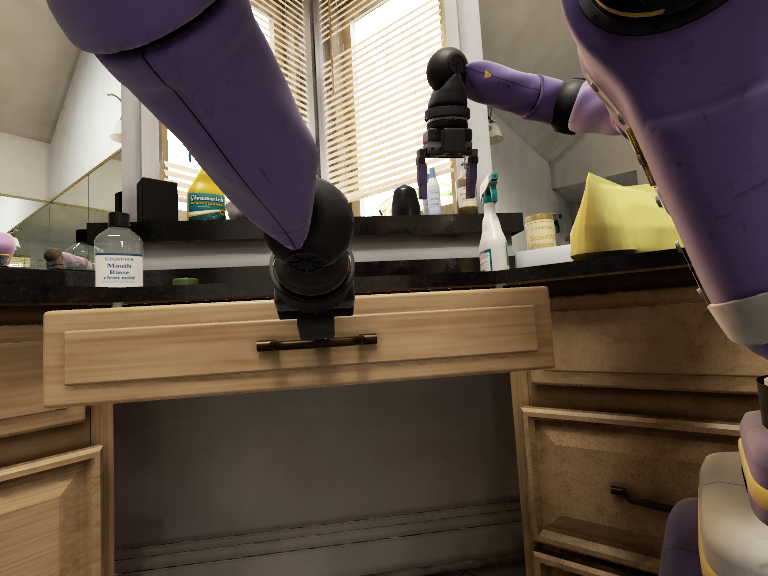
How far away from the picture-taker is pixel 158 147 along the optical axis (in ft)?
4.07

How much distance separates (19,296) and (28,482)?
0.24 meters

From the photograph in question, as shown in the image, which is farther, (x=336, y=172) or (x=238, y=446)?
(x=336, y=172)

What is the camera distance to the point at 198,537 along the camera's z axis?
107.4 cm

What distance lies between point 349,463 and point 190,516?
431 mm

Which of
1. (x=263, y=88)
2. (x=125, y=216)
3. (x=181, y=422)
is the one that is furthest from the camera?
(x=181, y=422)

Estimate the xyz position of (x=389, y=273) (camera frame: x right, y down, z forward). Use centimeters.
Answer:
(1.6, -4.2, 118.0)

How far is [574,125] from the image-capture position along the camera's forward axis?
62.6 centimetres

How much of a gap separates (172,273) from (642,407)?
1.09 meters

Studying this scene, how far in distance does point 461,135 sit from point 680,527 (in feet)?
1.69

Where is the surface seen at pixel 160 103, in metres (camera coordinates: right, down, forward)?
(-0.090, -0.074, 0.165)

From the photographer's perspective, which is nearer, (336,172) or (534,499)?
(534,499)

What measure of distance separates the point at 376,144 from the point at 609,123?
1.12 metres

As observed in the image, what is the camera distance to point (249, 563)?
3.511 feet

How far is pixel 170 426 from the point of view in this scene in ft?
3.57

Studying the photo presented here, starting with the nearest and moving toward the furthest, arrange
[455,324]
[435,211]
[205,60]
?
[205,60]
[455,324]
[435,211]

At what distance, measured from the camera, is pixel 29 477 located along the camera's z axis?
0.53 meters

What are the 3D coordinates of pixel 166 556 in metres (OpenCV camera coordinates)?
(-0.557, 0.688, 1.051)

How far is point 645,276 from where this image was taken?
59.1cm

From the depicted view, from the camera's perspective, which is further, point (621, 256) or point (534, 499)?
point (534, 499)

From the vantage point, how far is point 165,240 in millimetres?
1100

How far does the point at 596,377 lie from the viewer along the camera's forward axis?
61.2 centimetres

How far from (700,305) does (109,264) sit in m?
1.17
